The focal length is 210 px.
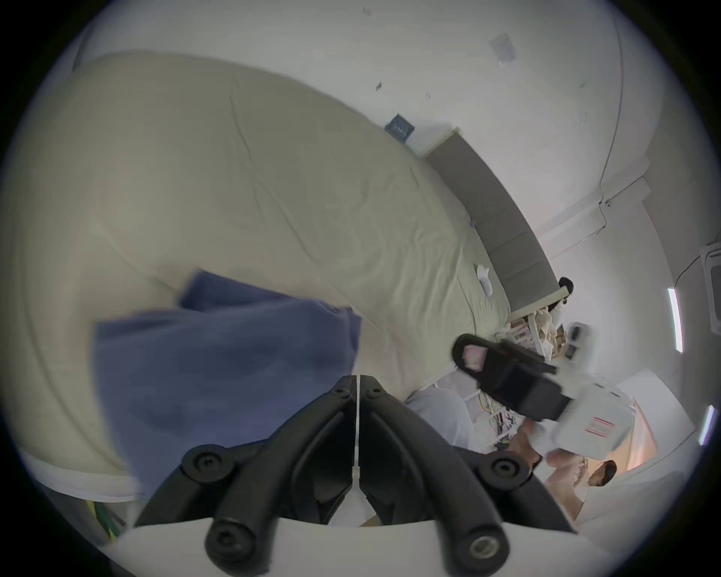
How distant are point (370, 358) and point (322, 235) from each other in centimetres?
19.5

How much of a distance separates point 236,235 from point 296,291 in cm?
10.0

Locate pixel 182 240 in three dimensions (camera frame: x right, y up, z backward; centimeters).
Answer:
(-18.9, 5.1, -17.0)

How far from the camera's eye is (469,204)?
1028 millimetres

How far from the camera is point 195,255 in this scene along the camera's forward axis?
17.6cm

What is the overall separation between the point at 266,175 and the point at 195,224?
15.3 cm

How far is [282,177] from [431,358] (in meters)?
0.418

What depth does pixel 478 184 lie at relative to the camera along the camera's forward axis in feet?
3.217

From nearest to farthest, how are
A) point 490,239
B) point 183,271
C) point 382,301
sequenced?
point 183,271 < point 382,301 < point 490,239

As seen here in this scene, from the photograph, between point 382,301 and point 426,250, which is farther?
point 426,250

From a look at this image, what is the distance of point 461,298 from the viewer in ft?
1.943

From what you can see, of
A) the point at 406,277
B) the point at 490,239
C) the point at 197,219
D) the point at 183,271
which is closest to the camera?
the point at 183,271

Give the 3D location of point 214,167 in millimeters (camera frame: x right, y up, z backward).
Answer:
(-210, 176, -227)

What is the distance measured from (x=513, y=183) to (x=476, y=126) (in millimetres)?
528

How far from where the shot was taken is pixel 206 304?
166 millimetres

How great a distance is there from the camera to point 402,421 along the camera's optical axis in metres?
0.067

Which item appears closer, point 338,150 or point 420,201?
point 338,150

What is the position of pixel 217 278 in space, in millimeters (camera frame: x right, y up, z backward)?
(-141, 11, -179)

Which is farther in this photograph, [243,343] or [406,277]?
[406,277]

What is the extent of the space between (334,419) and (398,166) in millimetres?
919

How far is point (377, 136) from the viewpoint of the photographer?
876 mm

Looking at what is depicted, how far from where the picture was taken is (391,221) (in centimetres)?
49.7

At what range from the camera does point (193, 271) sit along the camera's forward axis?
6.69 inches
